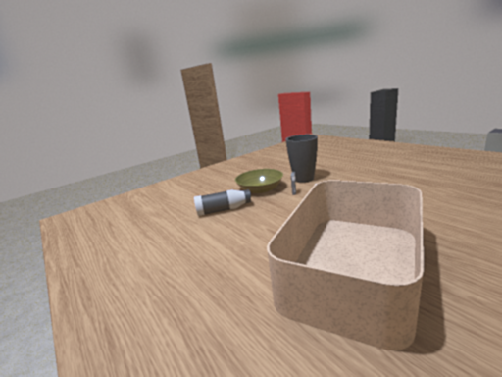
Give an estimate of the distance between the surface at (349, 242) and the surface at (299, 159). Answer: 29.4 cm
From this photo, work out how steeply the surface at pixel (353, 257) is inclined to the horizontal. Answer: 0°
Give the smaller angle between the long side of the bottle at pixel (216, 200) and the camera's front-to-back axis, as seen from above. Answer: 82°
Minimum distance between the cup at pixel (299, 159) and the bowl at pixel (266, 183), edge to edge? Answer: 2.8 cm
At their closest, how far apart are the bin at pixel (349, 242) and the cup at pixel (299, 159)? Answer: 19.9 cm
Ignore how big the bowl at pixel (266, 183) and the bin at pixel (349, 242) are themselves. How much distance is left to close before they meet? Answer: 17.5 cm
